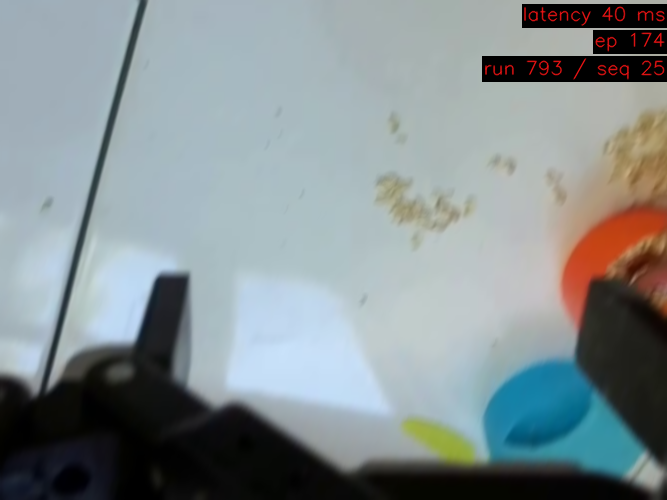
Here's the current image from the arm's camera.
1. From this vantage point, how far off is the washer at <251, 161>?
roughly 0.444m
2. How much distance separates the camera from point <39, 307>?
roughly 0.460m
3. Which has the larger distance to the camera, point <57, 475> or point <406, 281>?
point <406, 281>
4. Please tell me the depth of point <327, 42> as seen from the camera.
roughly 0.420m
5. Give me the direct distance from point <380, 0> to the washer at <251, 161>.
roughly 0.120m
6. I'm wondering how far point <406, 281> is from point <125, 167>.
roughly 0.204m
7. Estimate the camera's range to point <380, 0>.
roughly 0.416m
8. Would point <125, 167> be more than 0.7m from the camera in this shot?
no
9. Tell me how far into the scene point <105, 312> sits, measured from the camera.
roughly 0.473m
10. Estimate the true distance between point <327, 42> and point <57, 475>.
roughly 0.350m
